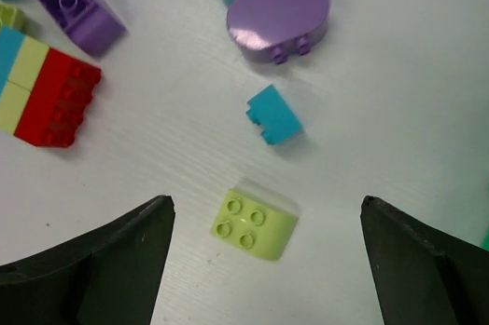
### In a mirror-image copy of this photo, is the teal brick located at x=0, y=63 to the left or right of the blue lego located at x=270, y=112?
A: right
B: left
A

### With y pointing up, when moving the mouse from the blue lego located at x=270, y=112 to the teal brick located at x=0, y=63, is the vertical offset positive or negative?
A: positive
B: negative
A

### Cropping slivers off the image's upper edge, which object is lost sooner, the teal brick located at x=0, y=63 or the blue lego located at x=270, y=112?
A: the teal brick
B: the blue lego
A

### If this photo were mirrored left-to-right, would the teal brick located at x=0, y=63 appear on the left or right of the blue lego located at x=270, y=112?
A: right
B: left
A

